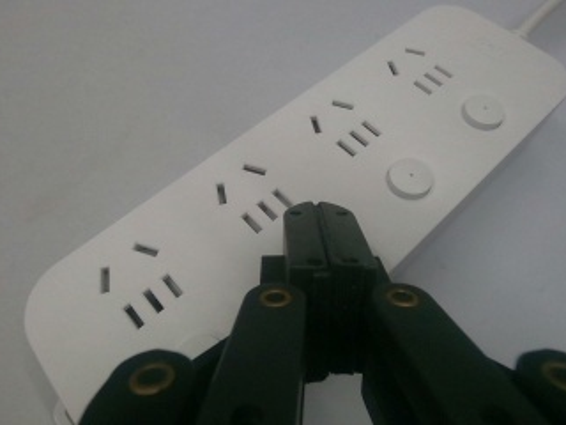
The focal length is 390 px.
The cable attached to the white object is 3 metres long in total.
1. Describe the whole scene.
A white power strip lies diagonally on a plain, pale surface, with a row of sockets and round buttons along it. A dark gripper with brass-coloured rings at its joints reaches in from the bottom of the view, with its jaws closed in front of the strip.
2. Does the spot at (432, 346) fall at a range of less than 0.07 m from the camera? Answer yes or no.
yes
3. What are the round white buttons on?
The power strip
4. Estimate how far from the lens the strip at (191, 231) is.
about 0.115 m
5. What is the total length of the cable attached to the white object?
3 metres
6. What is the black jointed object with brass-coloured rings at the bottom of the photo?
A gripper
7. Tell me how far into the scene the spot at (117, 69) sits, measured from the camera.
about 0.187 m
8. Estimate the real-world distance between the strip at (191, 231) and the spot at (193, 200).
about 0.011 m
